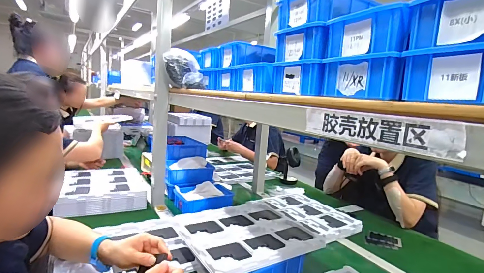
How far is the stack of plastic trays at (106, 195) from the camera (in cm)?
103.3
